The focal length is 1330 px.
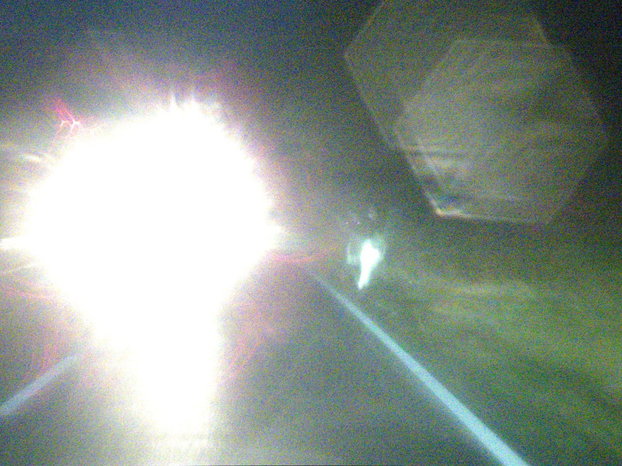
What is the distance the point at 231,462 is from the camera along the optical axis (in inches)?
320

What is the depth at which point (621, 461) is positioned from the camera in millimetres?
8390

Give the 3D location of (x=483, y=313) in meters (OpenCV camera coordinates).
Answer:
(2.44, 1.13, 18.96)

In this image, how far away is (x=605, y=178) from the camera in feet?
72.3

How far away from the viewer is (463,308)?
19.6m

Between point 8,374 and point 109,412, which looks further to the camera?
point 8,374

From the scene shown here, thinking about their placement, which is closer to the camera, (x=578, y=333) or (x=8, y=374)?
(x=8, y=374)

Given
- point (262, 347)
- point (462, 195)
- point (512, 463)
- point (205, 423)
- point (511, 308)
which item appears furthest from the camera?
point (462, 195)

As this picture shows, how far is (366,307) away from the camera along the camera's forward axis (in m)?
21.2

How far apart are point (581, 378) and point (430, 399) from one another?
7.39 feet

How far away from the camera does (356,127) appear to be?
60.7 meters

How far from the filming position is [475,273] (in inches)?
943

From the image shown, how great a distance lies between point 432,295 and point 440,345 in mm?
8827

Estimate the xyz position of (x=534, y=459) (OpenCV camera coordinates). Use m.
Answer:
(1.33, 1.34, 7.95)

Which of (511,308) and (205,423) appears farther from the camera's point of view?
(511,308)

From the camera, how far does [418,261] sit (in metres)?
28.5

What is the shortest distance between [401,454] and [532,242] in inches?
602

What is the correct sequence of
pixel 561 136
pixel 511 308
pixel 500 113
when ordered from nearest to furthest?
1. pixel 511 308
2. pixel 561 136
3. pixel 500 113

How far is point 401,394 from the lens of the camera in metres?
11.0

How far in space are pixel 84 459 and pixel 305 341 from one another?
7.70 metres

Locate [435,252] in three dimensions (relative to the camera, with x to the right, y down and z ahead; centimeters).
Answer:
(272, 42, 2909)

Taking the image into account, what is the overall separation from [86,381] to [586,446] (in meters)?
4.91

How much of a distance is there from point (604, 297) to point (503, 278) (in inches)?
223
